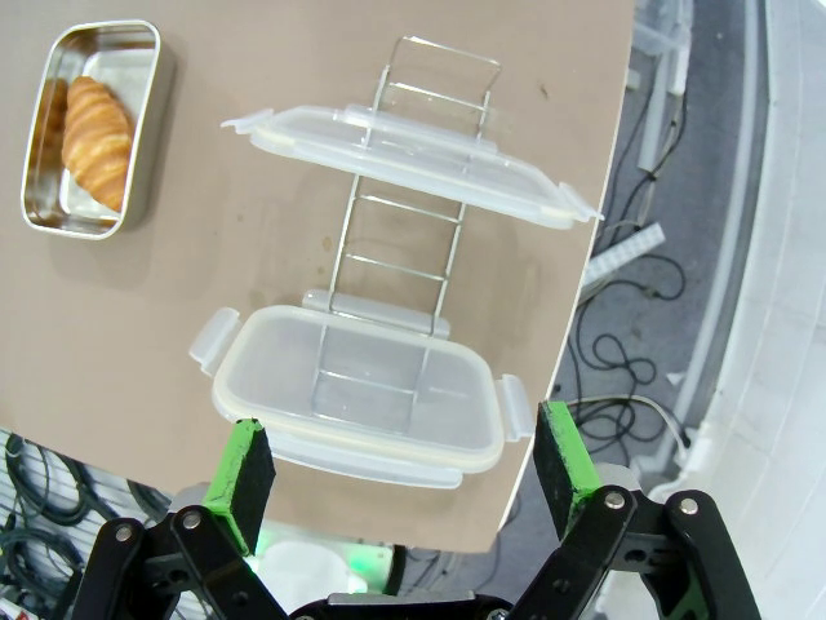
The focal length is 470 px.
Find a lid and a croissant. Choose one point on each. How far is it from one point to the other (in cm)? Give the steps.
Lid: at (365, 388), depth ≈ 30.2 cm
Croissant: at (98, 125), depth ≈ 30.9 cm
Gap in the image plane ≈ 31.2 cm
Depth gap = 30.9 − 30.2 = 0.7 cm
Distance = √(gap in the image plane² + depth gap²) = √(31.2² + 0.7²) = 31.2 cm
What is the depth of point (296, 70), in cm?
34.9
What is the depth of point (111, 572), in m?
0.074
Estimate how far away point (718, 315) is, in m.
1.361
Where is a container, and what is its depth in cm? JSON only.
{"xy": [121, 54], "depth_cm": 33.0}
